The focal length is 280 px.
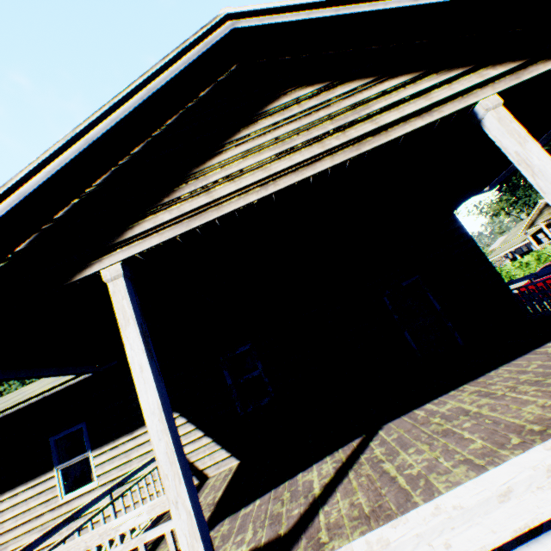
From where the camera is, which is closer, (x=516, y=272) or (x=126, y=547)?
(x=126, y=547)

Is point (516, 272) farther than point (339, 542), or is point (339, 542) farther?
point (516, 272)

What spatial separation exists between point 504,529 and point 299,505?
2406mm

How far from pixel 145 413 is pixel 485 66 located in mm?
5779

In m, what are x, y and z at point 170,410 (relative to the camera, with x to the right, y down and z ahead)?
(-1.09, 1.41, 2.87)

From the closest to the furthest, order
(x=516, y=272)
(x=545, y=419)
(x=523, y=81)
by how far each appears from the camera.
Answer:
(x=545, y=419), (x=523, y=81), (x=516, y=272)

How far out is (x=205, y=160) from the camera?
3.52 metres

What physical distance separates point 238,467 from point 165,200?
20.6ft

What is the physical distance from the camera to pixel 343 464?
13.6 ft

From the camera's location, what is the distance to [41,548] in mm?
6773

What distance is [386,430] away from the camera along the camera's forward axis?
466 cm

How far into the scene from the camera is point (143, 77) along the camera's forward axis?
10.4ft

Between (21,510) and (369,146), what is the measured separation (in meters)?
11.4

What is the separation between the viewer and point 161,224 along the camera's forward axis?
331 centimetres

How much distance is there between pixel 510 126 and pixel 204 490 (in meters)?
8.32

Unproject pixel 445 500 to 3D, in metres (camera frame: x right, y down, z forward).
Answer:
(1.48, 1.96, 2.40)

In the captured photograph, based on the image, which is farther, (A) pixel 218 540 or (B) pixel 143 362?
(A) pixel 218 540

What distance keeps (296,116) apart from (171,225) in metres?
2.13

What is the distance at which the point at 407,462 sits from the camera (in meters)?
3.40

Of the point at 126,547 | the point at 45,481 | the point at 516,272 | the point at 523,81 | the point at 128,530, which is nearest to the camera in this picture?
the point at 126,547

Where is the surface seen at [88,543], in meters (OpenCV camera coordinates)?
(-1.71, 2.45, 2.51)

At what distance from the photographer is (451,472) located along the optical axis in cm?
286

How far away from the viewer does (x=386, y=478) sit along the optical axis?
3289mm
